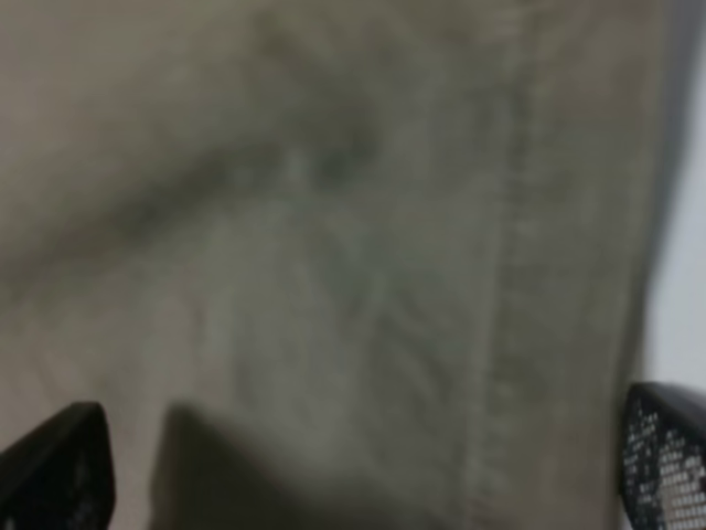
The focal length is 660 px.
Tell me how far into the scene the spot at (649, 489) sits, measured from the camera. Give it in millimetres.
113
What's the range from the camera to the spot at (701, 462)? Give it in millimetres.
98
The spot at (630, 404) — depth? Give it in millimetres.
120
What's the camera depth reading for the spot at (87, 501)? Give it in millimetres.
104
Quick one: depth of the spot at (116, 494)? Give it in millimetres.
118
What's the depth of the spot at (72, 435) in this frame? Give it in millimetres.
100
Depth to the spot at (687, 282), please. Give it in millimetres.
114
